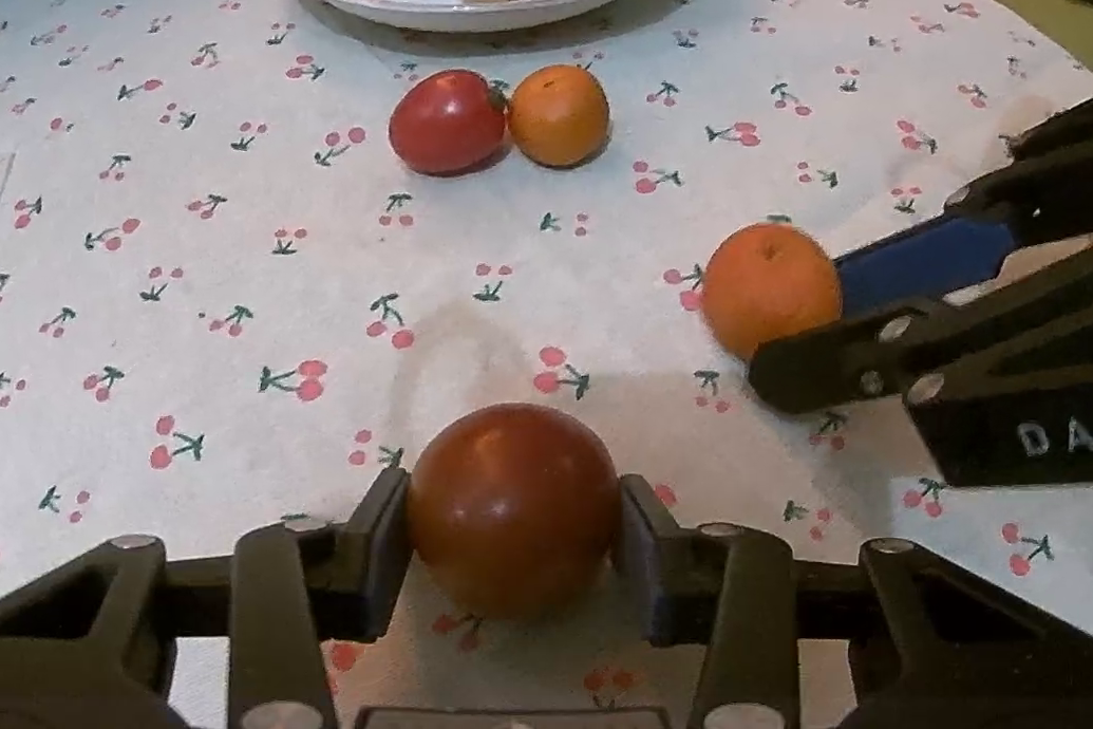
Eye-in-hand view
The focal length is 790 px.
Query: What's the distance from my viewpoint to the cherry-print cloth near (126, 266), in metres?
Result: From the viewpoint of this photo, the cherry-print cloth near (126, 266) is 0.221 metres away.
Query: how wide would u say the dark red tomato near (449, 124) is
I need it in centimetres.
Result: The dark red tomato near (449, 124) has a width of 3.4 centimetres.
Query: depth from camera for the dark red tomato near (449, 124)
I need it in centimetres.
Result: The z-distance from the camera to the dark red tomato near (449, 124) is 22.6 centimetres.
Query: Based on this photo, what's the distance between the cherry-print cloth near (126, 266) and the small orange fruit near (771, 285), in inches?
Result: The small orange fruit near (771, 285) lies at a distance from the cherry-print cloth near (126, 266) of about 7.3 inches.
